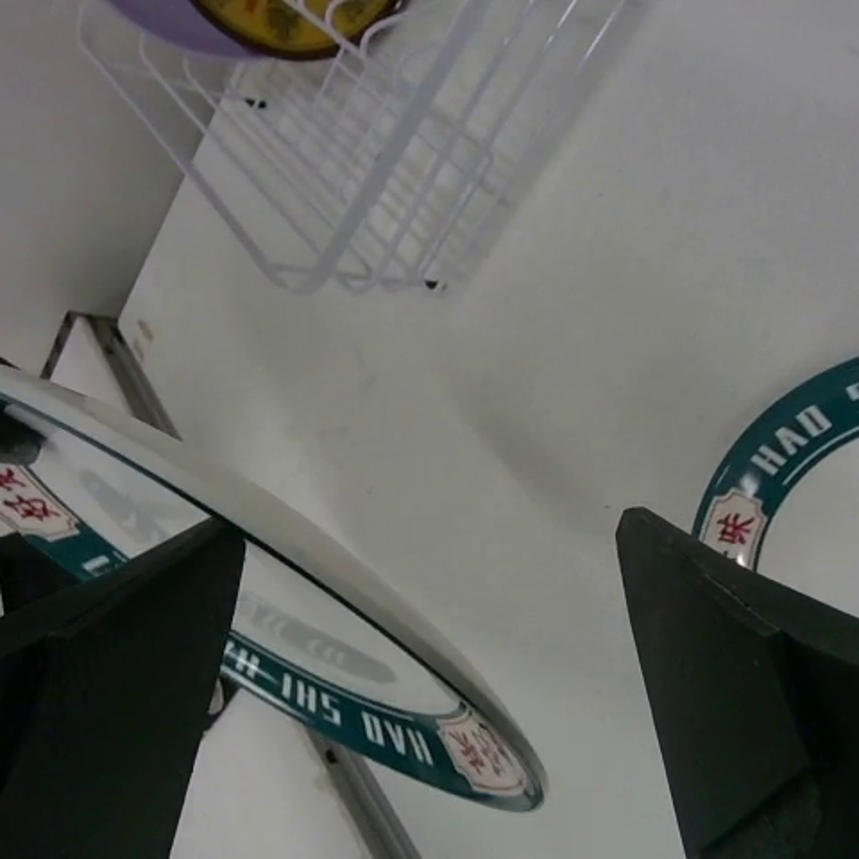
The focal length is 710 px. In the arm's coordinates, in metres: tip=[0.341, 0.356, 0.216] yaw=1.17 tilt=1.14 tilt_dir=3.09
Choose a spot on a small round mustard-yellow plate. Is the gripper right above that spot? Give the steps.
Small round mustard-yellow plate: at (265, 25)
Going straight down, the gripper lands at: (711, 530)
Offset right in the image ≈ -0.207 m
Offset up in the image ≈ 0.291 m
Image right, in the arm's axes = (cos(yaw), sin(yaw)) = (cos(1.17), sin(1.17)) = (0.390, 0.921)
Image up, in the arm's axes = (-sin(yaw), cos(yaw)) = (-0.921, 0.390)
Move = offset right × image right + offset up × image up = -0.207 × (0.390, 0.921) + 0.291 × (-0.921, 0.390) = (-0.349, -0.077) m
Goal = tip + move = (0.341, 0.356) + (-0.349, -0.077) = (-0.008, 0.279) m
Length of the move = √((-0.349)² + (-0.077)²) = 0.357 m
Lined up (within 0.02 m)? 0.357 ≥ 0.02, so no
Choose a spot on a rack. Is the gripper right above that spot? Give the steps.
Rack: at (444, 151)
Going straight down, the gripper lands at: (711, 530)
Offset right in the image ≈ -0.127 m
Offset up in the image ≈ 0.211 m
Image right, in the arm's axes = (cos(yaw), sin(yaw)) = (cos(1.17), sin(1.17)) = (0.390, 0.921)
Image up, in the arm's axes = (-sin(yaw), cos(yaw)) = (-0.921, 0.390)
Move = offset right × image right + offset up × image up = -0.127 × (0.390, 0.921) + 0.211 × (-0.921, 0.390) = (-0.244, -0.035) m
Goal = tip + move = (0.341, 0.356) + (-0.244, -0.035) = (0.097, 0.321) m
Length of the move = √((-0.244)² + (-0.035)²) = 0.246 m
Lined up (within 0.02 m)? 0.246 ≥ 0.02, so no
